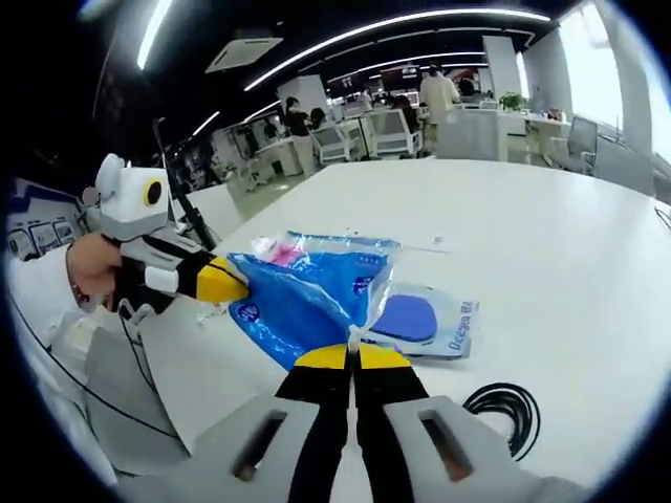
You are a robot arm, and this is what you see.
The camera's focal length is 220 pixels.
(1) i need the depth for the spot at pixel x=493, y=312
A rough figure will do.
Solution: about 0.3 meters
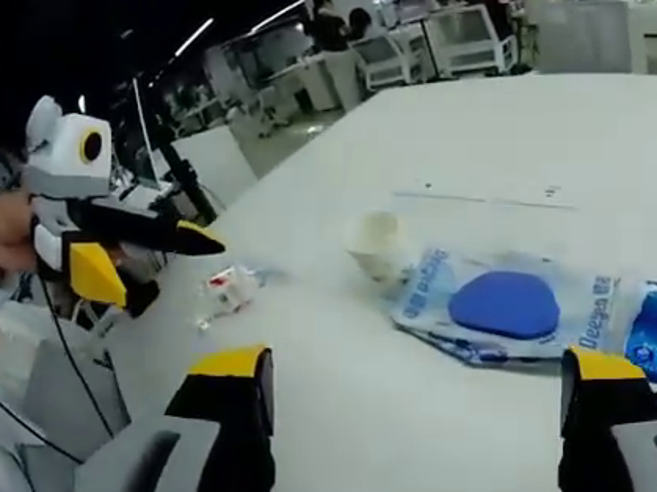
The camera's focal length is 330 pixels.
(2) i need the depth for the spot at pixel x=566, y=193
A rough figure will do.
Solution: about 0.4 meters
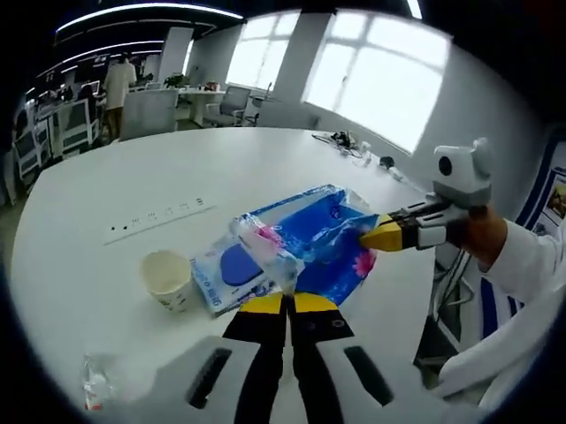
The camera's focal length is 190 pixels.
(3) i need the depth for the spot at pixel x=325, y=198
A rough figure will do.
Solution: about 0.2 meters
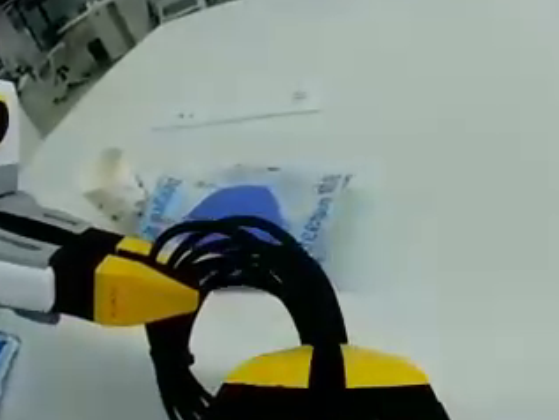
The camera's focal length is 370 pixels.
(4) i need the depth for the spot at pixel x=482, y=397
A rough figure will do.
Solution: about 0.2 meters
